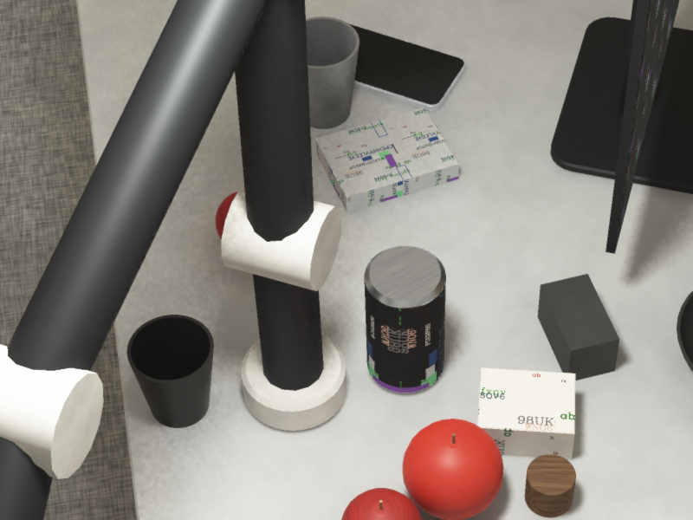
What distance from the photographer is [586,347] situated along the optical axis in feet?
4.676

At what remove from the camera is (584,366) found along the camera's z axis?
144.4 cm

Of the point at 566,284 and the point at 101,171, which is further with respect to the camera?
the point at 566,284

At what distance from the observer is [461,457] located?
1321 millimetres

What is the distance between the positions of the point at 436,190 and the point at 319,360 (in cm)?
27.1

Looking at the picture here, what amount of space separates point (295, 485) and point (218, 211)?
0.279 metres

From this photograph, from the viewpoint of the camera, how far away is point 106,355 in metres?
2.303

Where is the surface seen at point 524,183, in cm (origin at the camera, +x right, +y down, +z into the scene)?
(16.8, -7.2, 161.0)

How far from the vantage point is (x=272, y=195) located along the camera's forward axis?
4.074 feet

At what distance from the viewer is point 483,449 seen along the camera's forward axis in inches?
52.39

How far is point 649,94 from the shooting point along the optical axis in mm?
1476

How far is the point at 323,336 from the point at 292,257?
19.0cm

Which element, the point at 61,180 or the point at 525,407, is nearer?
the point at 525,407

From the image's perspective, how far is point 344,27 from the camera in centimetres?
163.3

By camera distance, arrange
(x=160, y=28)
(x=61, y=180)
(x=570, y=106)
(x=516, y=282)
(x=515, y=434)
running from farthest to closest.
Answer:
(x=61, y=180)
(x=160, y=28)
(x=570, y=106)
(x=516, y=282)
(x=515, y=434)

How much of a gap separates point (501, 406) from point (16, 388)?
0.504 meters

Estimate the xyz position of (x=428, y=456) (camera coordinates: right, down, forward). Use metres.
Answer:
(0.064, 0.152, 1.327)
